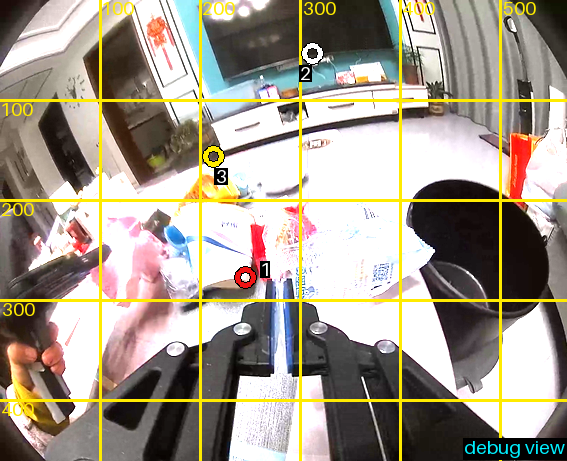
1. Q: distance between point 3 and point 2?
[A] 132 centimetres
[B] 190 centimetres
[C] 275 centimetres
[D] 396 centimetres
A
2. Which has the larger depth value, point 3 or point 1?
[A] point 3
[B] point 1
A
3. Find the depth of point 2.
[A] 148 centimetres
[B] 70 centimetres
A
